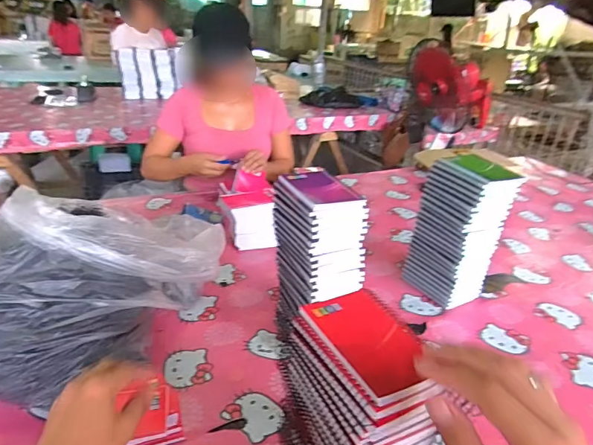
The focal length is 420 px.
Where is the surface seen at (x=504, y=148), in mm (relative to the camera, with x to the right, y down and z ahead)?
(1044, -371, 2117)

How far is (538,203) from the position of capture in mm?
1448

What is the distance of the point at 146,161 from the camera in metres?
1.378

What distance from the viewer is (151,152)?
138.9cm

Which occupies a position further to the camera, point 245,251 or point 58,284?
point 245,251

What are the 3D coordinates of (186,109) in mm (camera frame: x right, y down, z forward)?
(-350, -361, 1355)

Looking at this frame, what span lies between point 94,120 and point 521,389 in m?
2.545

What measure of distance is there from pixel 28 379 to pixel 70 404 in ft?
0.823

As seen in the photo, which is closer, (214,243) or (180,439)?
(180,439)

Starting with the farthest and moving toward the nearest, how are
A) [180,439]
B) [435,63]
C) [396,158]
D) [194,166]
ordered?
[396,158]
[435,63]
[194,166]
[180,439]

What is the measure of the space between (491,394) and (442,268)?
0.618 meters

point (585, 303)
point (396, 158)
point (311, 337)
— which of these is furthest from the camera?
point (396, 158)

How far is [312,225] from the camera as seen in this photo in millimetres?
576

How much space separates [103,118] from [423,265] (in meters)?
2.187

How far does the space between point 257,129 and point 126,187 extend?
137.5 cm

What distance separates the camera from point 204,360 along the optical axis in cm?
69.4

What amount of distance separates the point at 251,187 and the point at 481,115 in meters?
1.531

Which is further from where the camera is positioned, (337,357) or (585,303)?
(585,303)

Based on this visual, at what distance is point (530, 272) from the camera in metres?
0.980

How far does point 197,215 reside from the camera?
111.3 cm

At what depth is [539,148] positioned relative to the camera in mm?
1966

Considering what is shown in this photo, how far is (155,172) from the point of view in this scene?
1.354 meters

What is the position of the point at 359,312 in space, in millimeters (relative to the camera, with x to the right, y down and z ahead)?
(64, 91, 428)
